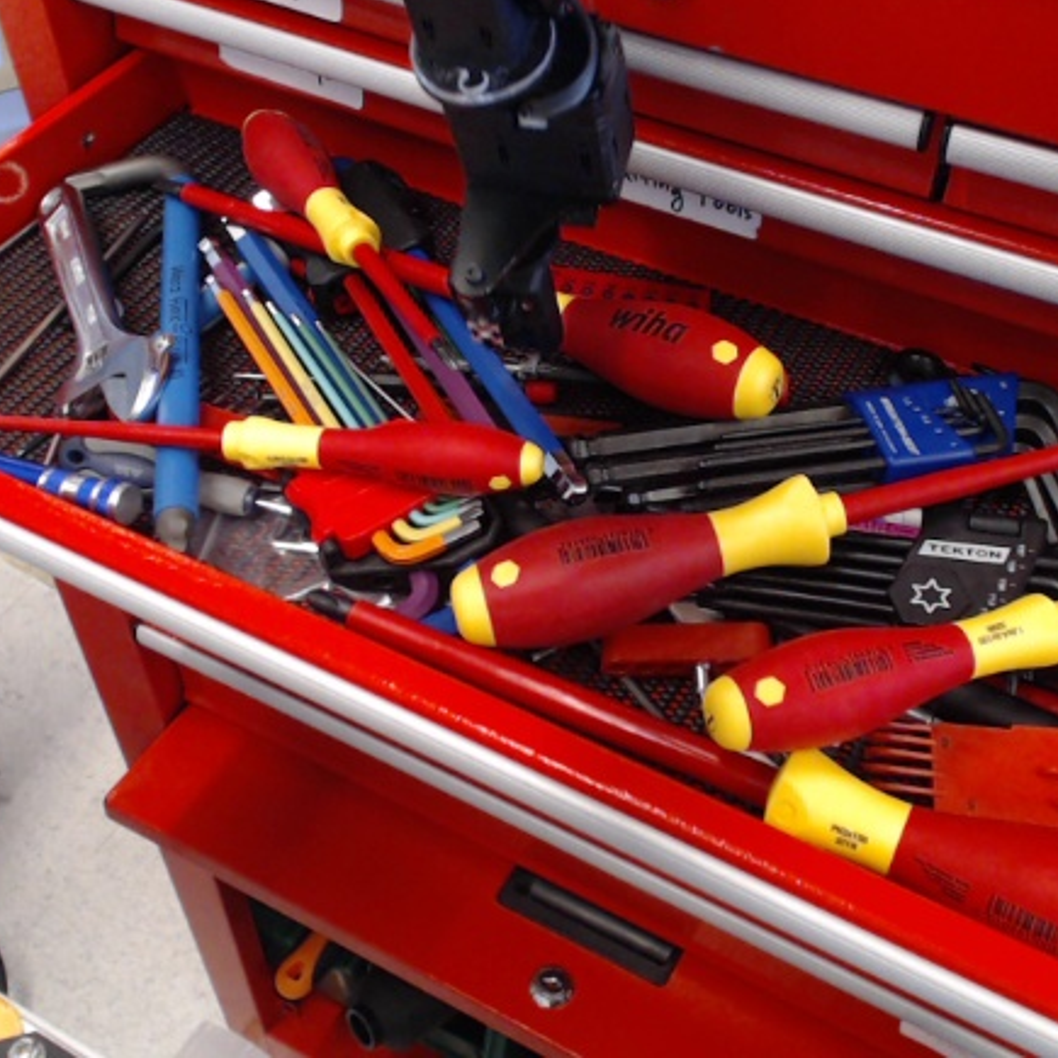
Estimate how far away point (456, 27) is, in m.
0.377
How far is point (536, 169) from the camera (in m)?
0.420
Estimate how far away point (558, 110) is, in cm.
39.4
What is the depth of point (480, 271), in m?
0.420
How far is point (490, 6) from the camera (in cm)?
36.6
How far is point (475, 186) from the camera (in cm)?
43.3
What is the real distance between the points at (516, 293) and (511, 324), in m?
0.018
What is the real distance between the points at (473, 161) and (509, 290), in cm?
3.8
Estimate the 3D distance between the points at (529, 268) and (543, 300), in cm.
1.1
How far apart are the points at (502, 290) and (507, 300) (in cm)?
0.5
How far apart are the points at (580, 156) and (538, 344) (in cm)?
7.1
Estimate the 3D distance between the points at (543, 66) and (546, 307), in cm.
7.9
